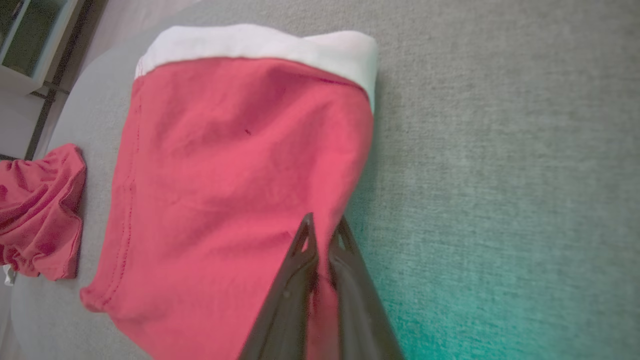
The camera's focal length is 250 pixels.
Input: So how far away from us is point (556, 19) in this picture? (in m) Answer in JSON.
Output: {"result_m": 0.097}
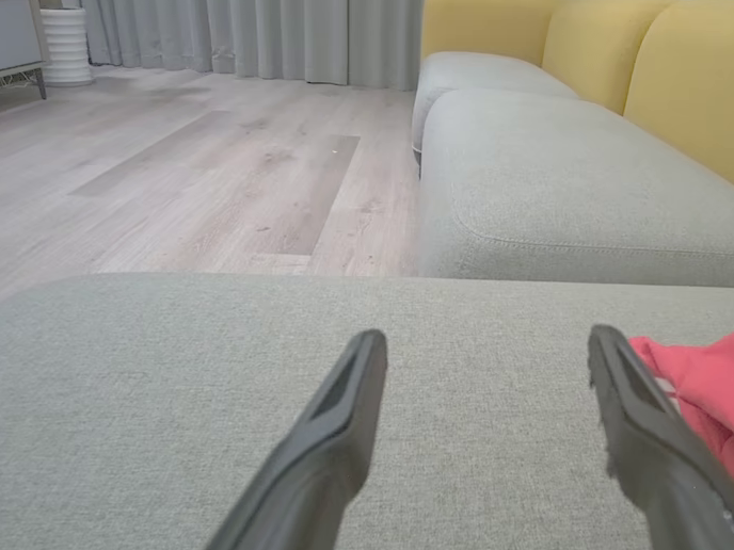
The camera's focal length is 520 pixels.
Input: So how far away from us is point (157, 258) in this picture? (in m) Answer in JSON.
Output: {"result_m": 1.318}
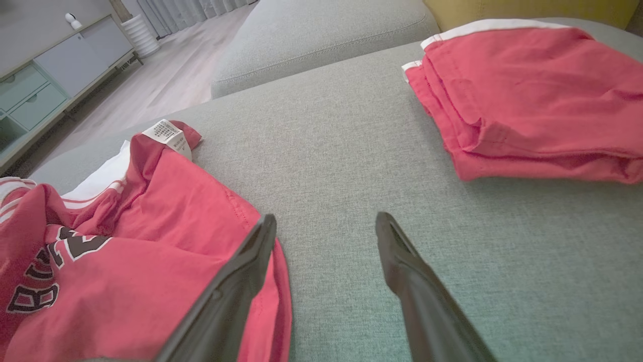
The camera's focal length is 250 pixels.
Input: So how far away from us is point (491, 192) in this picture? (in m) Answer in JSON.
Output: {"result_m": 0.168}
